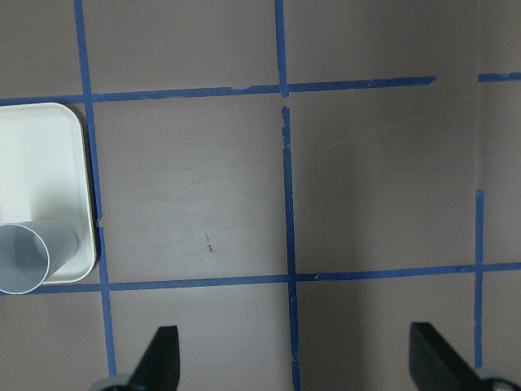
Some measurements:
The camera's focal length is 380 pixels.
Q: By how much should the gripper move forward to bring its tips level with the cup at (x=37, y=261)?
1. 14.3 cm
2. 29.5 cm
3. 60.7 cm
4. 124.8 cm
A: 2
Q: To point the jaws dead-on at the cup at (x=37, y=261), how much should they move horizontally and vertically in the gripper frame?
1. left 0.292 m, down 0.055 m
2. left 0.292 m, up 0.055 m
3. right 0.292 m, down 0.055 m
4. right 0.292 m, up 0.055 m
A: 1
